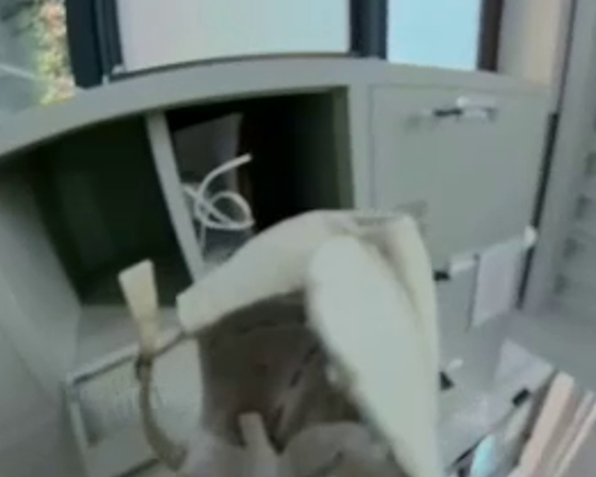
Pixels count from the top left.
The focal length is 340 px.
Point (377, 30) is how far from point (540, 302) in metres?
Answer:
1.625
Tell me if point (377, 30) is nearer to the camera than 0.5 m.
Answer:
no
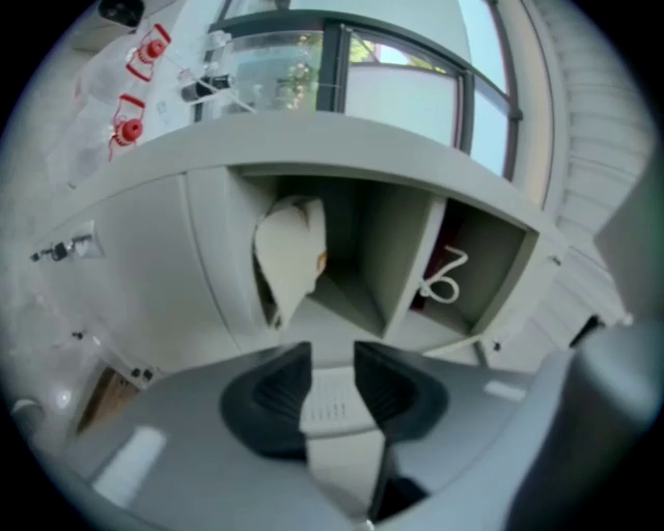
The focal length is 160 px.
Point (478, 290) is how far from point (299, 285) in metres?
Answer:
0.370
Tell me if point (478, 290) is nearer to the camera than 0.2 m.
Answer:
no
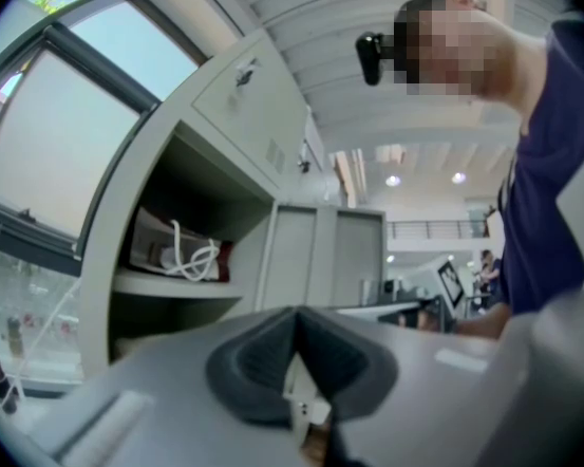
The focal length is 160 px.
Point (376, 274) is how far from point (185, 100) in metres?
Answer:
0.430
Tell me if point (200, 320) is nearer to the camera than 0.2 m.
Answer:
no
